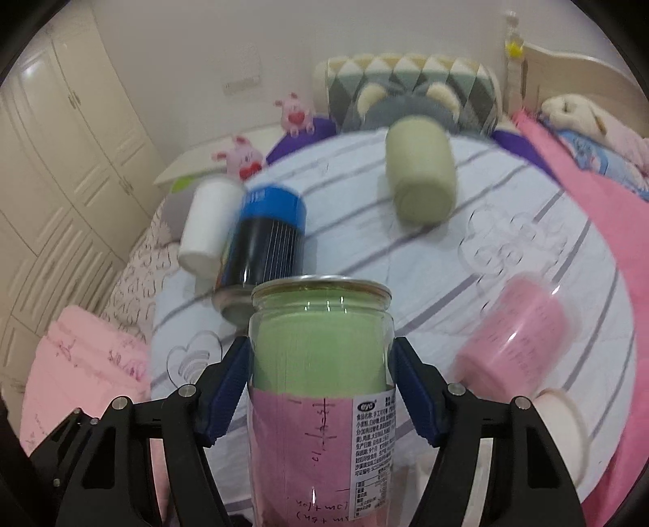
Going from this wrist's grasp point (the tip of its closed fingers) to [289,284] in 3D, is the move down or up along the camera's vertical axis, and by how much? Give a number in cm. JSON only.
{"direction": "up", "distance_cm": 3.4}

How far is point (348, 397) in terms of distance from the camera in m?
0.078

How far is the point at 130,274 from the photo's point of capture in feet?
3.334

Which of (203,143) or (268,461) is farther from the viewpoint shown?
(203,143)

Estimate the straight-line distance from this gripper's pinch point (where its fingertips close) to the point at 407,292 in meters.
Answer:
0.092

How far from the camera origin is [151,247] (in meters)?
1.082

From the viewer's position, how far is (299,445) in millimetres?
74

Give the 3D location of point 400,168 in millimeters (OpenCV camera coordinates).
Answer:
(73, -99, 203)

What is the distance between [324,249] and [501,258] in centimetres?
16.7

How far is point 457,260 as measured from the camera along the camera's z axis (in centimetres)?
19.3

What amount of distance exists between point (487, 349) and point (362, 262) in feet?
0.425

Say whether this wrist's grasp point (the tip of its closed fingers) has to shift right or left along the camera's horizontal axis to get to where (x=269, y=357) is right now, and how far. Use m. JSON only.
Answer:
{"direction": "left", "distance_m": 0.020}

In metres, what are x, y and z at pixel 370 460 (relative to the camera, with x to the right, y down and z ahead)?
(0.019, 0.070, 0.075)

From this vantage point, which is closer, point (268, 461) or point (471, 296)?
point (268, 461)

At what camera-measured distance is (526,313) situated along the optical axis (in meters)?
0.101

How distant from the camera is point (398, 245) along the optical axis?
216 millimetres

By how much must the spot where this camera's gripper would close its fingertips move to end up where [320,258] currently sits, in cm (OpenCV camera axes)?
(-0.1, -5.4, 9.6)

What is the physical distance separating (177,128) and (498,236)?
180.1cm

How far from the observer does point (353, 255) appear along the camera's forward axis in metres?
0.220

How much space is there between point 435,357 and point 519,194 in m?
0.234

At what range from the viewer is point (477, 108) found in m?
0.614

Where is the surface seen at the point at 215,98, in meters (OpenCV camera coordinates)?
(-0.584, -1.002, 1.040)

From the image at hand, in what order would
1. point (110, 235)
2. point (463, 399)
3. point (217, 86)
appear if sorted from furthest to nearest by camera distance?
point (110, 235) > point (217, 86) > point (463, 399)

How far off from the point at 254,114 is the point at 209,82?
0.347m

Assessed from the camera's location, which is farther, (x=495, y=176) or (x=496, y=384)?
(x=495, y=176)

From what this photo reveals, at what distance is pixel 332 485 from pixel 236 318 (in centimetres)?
13.2

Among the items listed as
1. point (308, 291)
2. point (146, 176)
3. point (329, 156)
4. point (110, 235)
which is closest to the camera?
point (308, 291)
